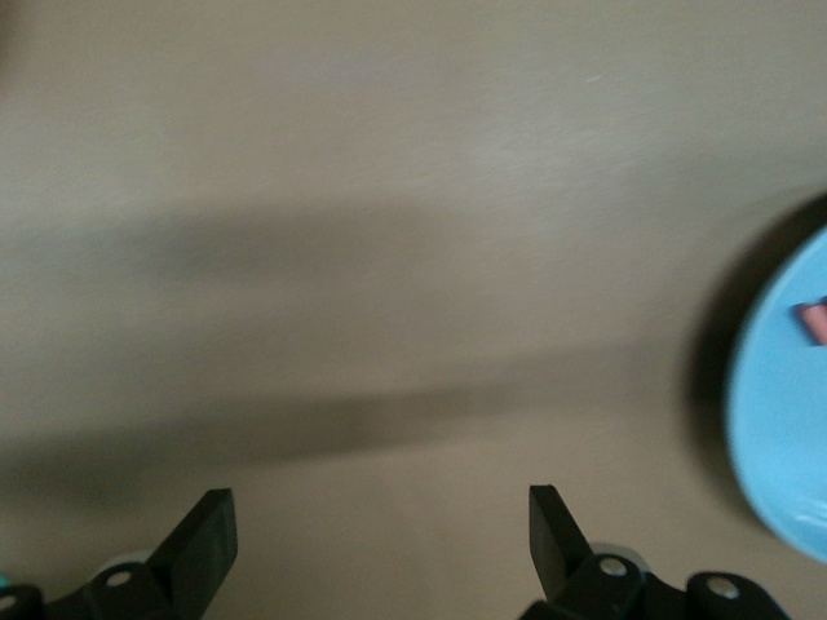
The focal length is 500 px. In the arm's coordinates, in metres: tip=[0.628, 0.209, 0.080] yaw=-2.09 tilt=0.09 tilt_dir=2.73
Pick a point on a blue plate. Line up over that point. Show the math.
Blue plate: pixel (777, 399)
Going straight down, the gripper lands at: (390, 399)
Error right in the picture ≈ 0.193 m
Error up in the picture ≈ -0.004 m
Picture right, in the arm's axes = (cos(yaw), sin(yaw)) = (cos(-2.09), sin(-2.09)) = (-0.496, -0.868)
Picture up, in the arm's axes = (-sin(yaw), cos(yaw)) = (0.868, -0.496)
Move = error right · picture right + error up · picture up = 0.193 · (-0.496, -0.868) + (-0.004) · (0.868, -0.496) = (-0.099, -0.166) m
Goal = tip + move = (0.628, 0.209) + (-0.099, -0.166) = (0.529, 0.043) m
Distance to move = √((-0.099)² + (-0.166)²) = 0.193 m
Lined up before the move (within 0.02 m)? 0.193 ≥ 0.02, so no
